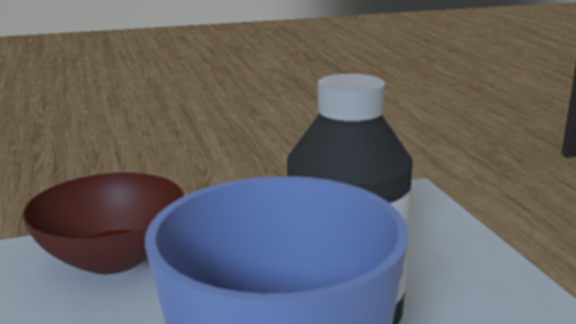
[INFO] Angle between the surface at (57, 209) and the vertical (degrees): 28
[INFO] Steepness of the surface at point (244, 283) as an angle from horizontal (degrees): 83
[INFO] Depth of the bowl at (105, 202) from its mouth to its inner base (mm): 30
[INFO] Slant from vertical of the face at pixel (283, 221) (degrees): 7
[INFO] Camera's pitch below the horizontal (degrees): 22
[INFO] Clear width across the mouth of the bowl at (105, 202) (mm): 86
